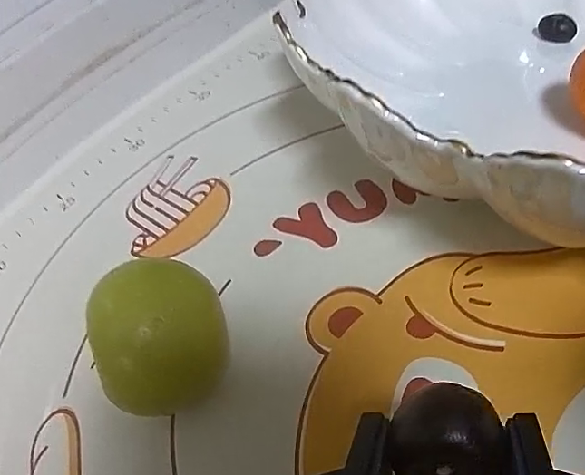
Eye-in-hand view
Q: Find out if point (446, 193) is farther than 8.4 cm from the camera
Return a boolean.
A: true
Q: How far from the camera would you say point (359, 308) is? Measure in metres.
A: 0.191 m
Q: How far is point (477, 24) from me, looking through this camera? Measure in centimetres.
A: 29.1 cm
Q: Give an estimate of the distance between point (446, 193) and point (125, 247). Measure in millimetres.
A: 143 mm
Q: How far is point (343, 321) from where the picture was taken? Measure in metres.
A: 0.189 m
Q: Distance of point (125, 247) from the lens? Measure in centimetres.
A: 24.3 cm
